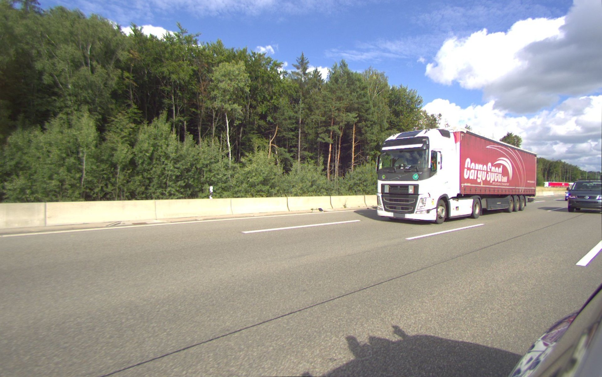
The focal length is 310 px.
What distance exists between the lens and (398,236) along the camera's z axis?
30.1 feet

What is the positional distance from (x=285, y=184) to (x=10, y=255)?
30.7m

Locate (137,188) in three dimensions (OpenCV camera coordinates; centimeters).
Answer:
(-1401, 28, 2737)

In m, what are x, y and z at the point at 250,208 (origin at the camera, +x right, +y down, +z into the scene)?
(-2.34, 1.15, 15.72)

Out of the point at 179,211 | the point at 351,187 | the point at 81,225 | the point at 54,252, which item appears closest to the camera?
the point at 54,252

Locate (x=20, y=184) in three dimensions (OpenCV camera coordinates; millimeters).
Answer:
(-19575, 3, 22023)

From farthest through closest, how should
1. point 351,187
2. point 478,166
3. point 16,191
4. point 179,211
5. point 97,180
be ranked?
point 351,187 > point 97,180 > point 16,191 > point 478,166 > point 179,211

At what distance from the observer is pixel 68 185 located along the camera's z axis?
2546 cm

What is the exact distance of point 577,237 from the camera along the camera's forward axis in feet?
30.3

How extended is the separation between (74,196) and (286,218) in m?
18.8

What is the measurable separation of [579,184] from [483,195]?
10.9 metres

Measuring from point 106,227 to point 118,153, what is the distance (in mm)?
17523

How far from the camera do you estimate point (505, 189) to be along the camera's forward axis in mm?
17436

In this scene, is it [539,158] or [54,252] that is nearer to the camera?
[54,252]

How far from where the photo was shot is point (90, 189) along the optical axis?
28.1 meters

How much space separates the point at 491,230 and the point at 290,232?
6.74 meters

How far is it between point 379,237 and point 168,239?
5.91 m

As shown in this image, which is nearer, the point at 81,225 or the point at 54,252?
the point at 54,252

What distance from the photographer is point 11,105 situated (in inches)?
1247

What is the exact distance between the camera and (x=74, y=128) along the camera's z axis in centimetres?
2667

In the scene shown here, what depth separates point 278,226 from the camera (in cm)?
1119

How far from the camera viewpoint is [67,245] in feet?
24.8

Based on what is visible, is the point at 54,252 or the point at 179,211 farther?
the point at 179,211
